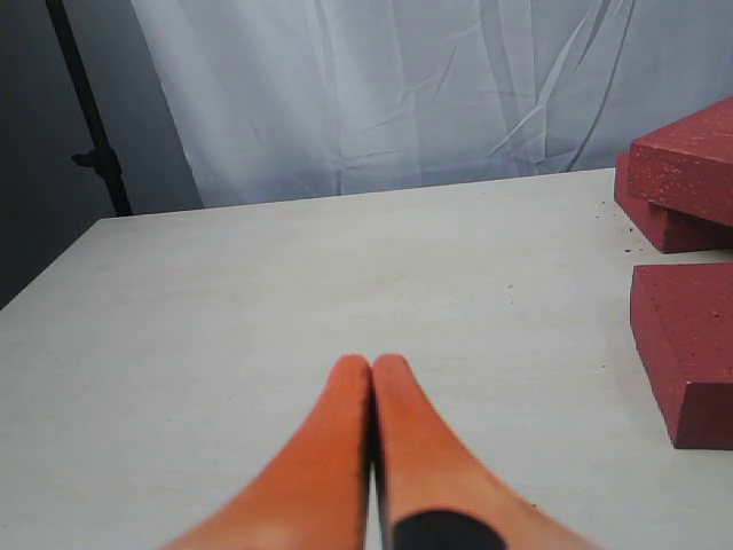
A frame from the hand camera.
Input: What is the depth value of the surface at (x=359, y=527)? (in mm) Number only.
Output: 63
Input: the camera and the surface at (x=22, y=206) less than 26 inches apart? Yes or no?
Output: No
